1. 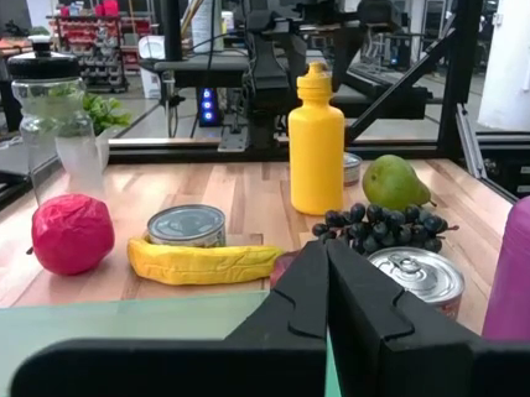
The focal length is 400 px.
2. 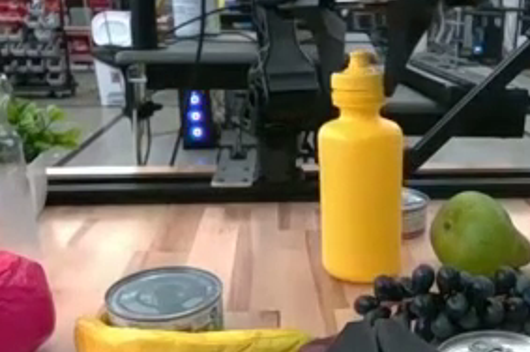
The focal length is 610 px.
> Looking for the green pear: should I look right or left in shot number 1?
right
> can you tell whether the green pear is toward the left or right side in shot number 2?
right
